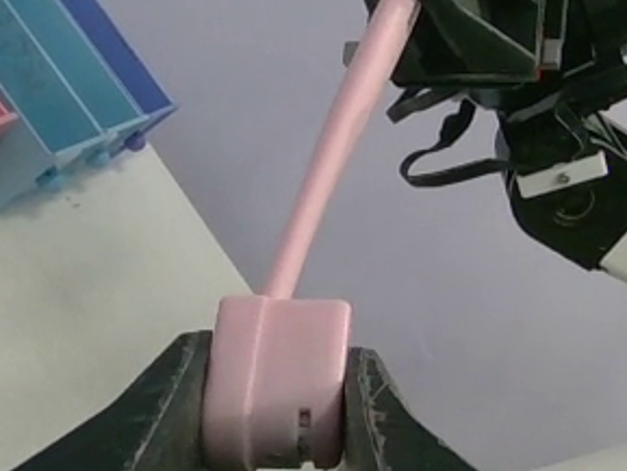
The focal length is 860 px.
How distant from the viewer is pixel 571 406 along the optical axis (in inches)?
33.09

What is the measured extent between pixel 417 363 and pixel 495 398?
0.280 feet

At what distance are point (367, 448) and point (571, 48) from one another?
333 millimetres

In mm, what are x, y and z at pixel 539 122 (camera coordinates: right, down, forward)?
(107, -53, 407)

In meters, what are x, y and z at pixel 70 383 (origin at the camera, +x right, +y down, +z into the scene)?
(-0.161, 0.098, 0.562)

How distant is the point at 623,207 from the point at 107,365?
368 mm

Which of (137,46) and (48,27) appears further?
(137,46)

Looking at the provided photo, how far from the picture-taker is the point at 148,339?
0.665 metres

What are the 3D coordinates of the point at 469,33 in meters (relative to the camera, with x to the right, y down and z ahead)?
(0.048, -0.062, 0.267)

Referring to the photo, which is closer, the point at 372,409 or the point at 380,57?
the point at 372,409

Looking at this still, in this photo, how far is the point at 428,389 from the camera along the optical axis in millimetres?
871

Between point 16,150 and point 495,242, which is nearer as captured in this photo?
point 16,150

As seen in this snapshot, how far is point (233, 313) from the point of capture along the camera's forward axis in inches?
5.38

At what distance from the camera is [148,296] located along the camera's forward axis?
699 mm

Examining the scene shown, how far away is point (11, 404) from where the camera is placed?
510 mm

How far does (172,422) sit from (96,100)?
2.047ft

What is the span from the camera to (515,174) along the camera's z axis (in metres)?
0.419

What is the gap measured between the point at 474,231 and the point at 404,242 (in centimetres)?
6.9

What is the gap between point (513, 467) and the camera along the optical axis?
0.862 metres

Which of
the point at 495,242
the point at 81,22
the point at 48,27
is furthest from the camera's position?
the point at 495,242

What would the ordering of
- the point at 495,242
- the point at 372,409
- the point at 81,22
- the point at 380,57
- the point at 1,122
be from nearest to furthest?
the point at 372,409 → the point at 380,57 → the point at 1,122 → the point at 81,22 → the point at 495,242

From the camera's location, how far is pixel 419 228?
840 mm

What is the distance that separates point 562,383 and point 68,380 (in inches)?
19.52
